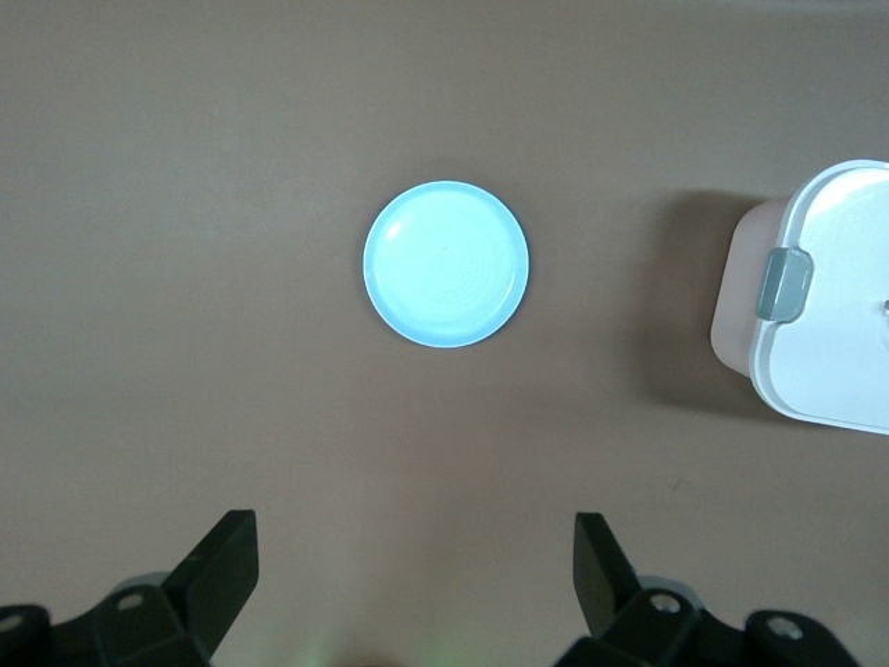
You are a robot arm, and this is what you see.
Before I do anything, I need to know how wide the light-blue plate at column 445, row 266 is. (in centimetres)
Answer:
18.8
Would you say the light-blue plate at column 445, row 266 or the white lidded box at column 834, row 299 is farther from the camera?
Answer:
light-blue plate
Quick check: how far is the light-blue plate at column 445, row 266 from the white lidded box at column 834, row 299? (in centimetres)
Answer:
37.9
